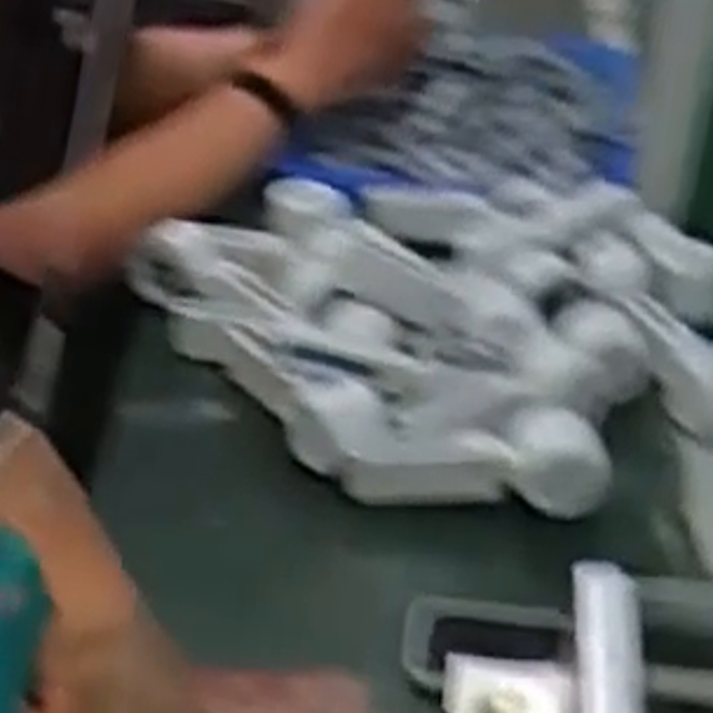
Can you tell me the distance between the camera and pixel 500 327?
119.6cm

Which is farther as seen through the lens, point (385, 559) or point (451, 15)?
point (451, 15)

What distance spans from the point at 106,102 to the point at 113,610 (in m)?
1.007

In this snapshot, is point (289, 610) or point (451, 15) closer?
point (289, 610)

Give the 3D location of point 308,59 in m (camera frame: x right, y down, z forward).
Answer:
(-0.048, -0.288, 1.586)

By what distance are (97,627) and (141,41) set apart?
102.8cm

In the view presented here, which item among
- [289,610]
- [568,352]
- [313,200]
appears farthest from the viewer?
[313,200]

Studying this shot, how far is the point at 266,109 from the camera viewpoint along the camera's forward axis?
1408 mm

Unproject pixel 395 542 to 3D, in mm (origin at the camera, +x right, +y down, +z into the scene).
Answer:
(26, 124, 1064)

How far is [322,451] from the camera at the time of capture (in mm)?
1072

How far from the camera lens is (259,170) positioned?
1392 millimetres

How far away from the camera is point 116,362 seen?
1.210 m

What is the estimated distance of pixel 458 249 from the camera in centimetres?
134.2

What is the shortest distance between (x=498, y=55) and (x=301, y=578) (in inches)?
29.13

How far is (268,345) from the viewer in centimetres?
114.4

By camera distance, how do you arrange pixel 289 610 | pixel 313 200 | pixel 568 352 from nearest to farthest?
pixel 289 610, pixel 568 352, pixel 313 200

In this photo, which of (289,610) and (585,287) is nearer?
(289,610)

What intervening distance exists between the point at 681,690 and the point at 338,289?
0.541 metres

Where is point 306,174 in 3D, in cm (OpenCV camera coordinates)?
(-4.4, -15.4, 138.0)

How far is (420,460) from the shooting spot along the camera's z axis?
1055 millimetres

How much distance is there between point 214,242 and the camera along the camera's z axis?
4.155 feet

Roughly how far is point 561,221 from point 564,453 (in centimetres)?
31.8

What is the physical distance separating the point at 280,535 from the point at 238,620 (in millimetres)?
65
